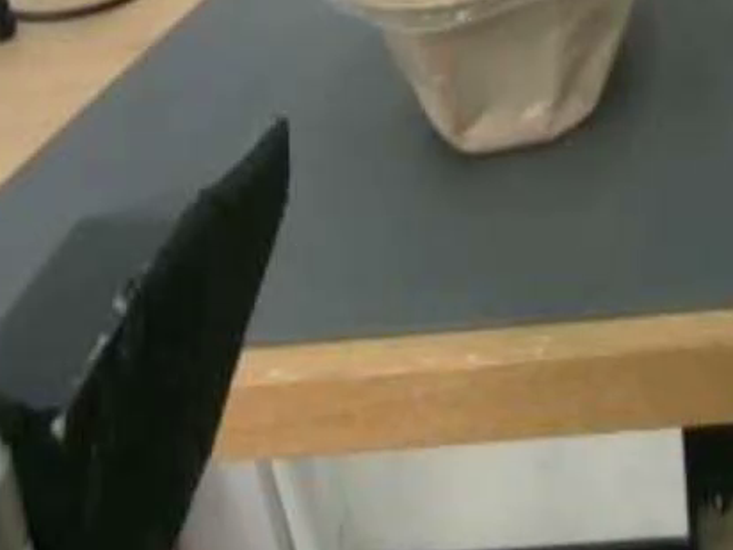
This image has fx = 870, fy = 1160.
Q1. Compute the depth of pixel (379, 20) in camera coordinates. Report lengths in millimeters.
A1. 271 mm

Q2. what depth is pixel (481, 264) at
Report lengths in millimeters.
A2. 272 mm

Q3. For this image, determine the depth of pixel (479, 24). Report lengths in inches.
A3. 10.7 in

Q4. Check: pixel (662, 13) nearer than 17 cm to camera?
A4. no

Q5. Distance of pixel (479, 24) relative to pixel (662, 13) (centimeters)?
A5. 15.7 cm

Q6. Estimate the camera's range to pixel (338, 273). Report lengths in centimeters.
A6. 29.0 cm

